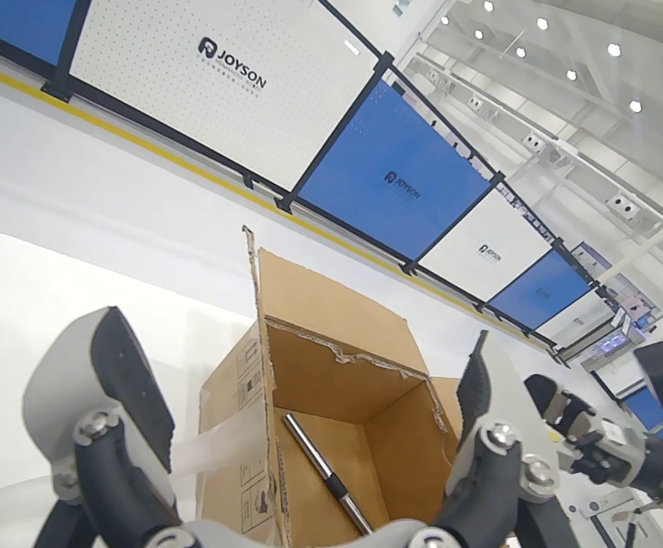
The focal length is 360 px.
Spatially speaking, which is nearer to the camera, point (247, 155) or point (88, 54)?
point (88, 54)

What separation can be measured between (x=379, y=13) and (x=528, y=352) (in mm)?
5214

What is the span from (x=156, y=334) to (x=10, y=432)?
20.4 centimetres

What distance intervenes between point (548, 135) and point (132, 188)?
6.30 metres

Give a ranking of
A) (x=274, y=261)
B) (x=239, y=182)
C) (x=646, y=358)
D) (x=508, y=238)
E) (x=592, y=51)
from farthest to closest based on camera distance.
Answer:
(x=592, y=51) > (x=508, y=238) > (x=239, y=182) > (x=274, y=261) > (x=646, y=358)

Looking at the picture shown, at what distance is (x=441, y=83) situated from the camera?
20.624ft

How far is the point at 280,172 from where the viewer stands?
249.0cm

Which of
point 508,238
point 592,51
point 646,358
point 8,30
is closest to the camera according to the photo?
point 646,358

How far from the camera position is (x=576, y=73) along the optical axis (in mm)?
5751

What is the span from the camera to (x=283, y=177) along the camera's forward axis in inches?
99.09

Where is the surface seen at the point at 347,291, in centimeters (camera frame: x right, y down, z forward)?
(2.5, 2.8, 56.1)

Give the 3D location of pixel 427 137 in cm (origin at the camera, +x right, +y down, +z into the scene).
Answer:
(63.3, -90.3, 254.7)

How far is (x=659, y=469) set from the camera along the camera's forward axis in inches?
12.33

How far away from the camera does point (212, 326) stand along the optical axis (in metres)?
0.55

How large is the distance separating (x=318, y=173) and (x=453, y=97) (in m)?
4.80

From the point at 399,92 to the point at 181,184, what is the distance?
141.1 centimetres

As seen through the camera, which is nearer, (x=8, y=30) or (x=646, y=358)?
(x=646, y=358)

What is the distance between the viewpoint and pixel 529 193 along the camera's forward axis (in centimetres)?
594.6

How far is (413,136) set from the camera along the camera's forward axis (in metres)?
2.52

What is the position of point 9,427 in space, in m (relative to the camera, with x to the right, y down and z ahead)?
(-0.302, 0.141, 0.288)

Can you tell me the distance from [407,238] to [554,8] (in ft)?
15.74

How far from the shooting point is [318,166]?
2.54 m

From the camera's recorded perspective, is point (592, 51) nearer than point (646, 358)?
No
